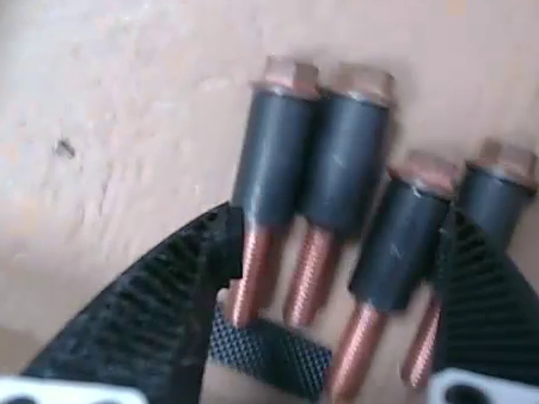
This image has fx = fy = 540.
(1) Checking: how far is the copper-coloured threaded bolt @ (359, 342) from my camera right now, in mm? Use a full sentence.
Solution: Looking through the camera, the copper-coloured threaded bolt @ (359, 342) is about 152mm away.
